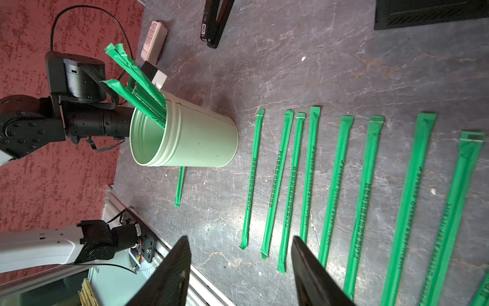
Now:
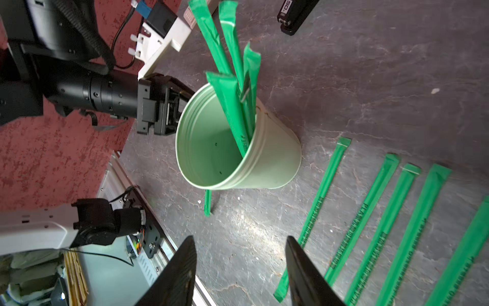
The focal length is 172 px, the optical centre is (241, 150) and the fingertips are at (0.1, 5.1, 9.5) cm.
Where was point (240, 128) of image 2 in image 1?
[148, 111]
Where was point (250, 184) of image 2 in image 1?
[194, 161]
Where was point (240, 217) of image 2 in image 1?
[208, 197]
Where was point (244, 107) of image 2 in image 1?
[137, 96]
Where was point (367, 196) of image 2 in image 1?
[280, 146]
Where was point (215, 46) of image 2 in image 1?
[129, 69]
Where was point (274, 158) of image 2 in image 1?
[207, 138]
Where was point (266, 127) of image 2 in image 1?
[179, 111]
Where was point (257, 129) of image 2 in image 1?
[168, 113]
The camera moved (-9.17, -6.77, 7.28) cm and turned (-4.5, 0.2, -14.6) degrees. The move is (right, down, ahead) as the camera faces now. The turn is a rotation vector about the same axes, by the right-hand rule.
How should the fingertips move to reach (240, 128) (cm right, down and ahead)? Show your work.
Match in image 1: (148, 111)
Lens distortion: small
Corrected for the turn = (148, 111) rotated by (4.5, -0.2, 14.6) degrees = (160, 73)
Disparity in x = 160 − 240 = -80 px
Pixels from centre = 160 − 241 = -81 px
Depth = (focal length × move right − pixels from centre × move ahead) / disparity = (172 × (-9.17) − (-81) × 7.28) / (-80) = (-1577.24 − (-589.68)) / (-80) = -987.56 / (-80) = 12.3 cm
Right of the camera ≈ -0.1 cm
Down from the camera ≈ -1.4 cm
From the fingertips = (right, down, depth) − fingertips = (-0.1, -1.4, 12.3) − (0.1, 5.1, 9.5) = (-0.2, -6.5, 2.8) cm
Would closing now pinch that exact spot? no
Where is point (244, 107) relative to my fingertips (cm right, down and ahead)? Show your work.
Match in image 1: (137, 96)
Lens distortion: small
Corrected for the turn = (137, 96) rotated by (4.5, -0.2, 14.6) degrees = (152, 55)
Disparity in x = 152 − 244 = -92 px
Pixels from centre = 152 − 241 = -89 px
Depth = (focal length × move right − pixels from centre × move ahead) / disparity = (172 × (-9.17) − (-89) × 7.28) / (-92) = (-1577.24 − (-647.92)) / (-92) = -929.32 / (-92) = 10.1 cm
Right of the camera ≈ 0.2 cm
Down from the camera ≈ -2.3 cm
From the fingertips = (right, down, depth) − fingertips = (0.2, -2.3, 10.1) − (0.1, 5.1, 9.5) = (0.1, -7.4, 0.6) cm
Would closing now pinch that exact spot? no
